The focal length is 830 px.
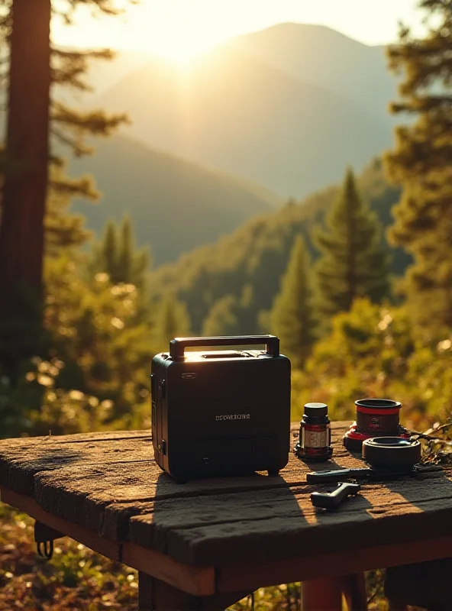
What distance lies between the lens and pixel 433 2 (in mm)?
14414

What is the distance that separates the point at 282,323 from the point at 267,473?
188 feet

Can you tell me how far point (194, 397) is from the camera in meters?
3.06

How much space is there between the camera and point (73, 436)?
162 inches

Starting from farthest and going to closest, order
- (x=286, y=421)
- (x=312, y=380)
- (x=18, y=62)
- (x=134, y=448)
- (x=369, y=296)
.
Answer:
1. (x=369, y=296)
2. (x=312, y=380)
3. (x=18, y=62)
4. (x=134, y=448)
5. (x=286, y=421)

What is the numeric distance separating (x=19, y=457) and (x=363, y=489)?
4.88ft

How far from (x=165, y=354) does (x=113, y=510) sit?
2.49ft

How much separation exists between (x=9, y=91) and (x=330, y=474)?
9.87 metres

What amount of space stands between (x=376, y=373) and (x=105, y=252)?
44281mm

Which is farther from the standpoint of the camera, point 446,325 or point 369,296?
point 369,296

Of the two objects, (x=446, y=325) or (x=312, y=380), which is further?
(x=446, y=325)

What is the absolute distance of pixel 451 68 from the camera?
1551 centimetres

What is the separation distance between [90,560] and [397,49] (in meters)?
13.1

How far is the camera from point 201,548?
2346 mm

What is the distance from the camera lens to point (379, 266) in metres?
46.2

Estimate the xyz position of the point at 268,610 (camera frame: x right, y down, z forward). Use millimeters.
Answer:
(237, 1703, 4629)

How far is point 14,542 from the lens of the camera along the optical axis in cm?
571

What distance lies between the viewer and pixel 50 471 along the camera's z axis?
330 centimetres

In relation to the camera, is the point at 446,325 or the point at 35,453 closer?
the point at 35,453

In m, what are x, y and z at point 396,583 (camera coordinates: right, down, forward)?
(0.73, 1.19, 3.54)

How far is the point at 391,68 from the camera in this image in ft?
53.0

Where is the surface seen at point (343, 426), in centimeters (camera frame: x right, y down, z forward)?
(63, 65, 446)

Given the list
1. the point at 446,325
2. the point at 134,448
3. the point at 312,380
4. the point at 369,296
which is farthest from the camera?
the point at 369,296
